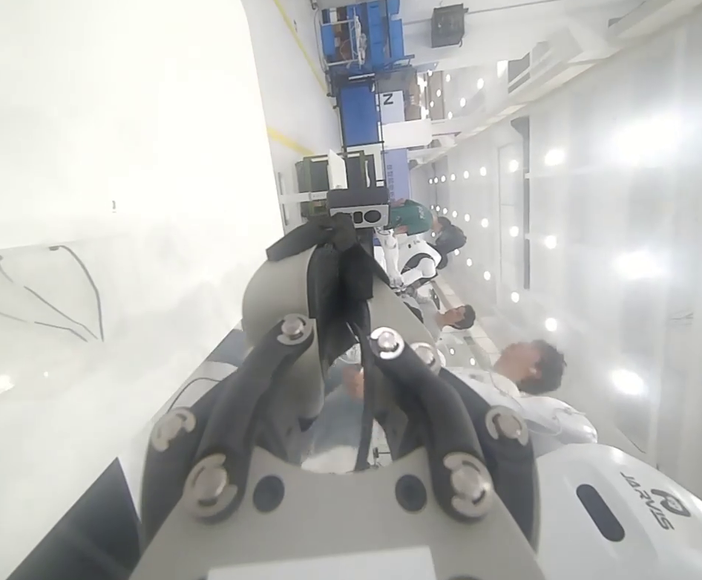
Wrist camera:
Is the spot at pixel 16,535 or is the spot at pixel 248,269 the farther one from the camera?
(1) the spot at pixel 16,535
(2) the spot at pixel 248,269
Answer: 2
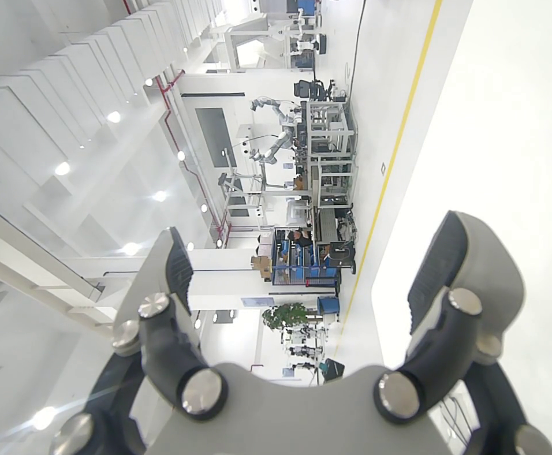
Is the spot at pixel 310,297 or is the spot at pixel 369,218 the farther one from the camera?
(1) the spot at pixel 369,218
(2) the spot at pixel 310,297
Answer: 2
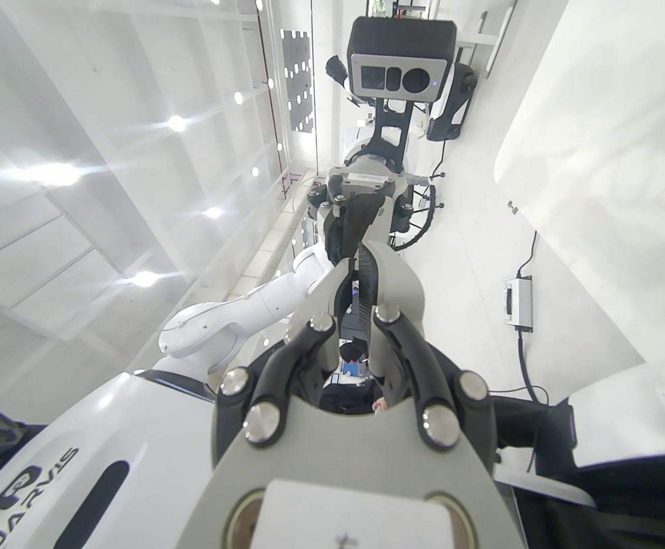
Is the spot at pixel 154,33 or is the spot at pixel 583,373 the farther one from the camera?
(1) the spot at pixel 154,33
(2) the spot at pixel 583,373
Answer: 1
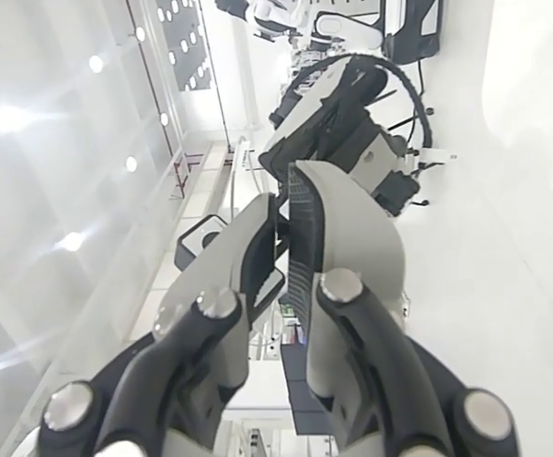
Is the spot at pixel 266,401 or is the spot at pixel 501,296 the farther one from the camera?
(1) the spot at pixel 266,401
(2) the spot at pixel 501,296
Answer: 1
